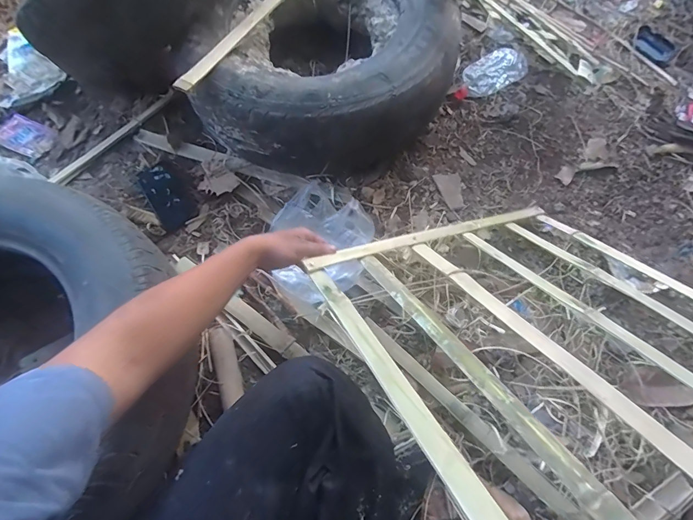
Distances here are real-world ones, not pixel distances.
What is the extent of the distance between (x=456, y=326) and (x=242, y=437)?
40.5 centimetres

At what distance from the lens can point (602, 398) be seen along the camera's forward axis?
0.37m

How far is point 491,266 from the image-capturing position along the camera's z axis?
728mm

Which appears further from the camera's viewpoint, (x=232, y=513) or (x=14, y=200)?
(x=14, y=200)

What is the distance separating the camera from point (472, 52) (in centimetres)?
93.0

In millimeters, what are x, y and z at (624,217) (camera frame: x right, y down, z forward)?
(582, -88, 776)

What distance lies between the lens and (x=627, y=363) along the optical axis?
64.5 cm

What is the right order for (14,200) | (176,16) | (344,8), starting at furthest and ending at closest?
(344,8), (176,16), (14,200)

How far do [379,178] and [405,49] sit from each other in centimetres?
24.1

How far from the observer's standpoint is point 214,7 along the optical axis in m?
0.74

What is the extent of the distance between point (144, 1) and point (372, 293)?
618mm

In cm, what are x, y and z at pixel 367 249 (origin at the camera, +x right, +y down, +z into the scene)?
(3.3, -1.6, 57.5)

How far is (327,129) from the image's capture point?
64.7 cm

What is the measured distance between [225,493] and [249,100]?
1.878 feet

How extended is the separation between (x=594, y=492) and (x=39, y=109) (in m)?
1.28

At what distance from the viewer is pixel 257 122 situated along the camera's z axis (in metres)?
0.64

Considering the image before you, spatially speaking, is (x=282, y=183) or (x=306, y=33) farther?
(x=306, y=33)

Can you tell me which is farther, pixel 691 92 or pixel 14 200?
pixel 691 92

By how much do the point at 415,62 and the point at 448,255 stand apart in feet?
1.18

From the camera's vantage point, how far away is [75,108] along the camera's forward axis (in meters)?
0.91

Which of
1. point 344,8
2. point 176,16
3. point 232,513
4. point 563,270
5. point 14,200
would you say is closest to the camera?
point 232,513

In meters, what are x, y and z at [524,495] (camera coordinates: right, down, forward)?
(0.275, 0.363, 0.573)

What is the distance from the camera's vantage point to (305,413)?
1.446 feet
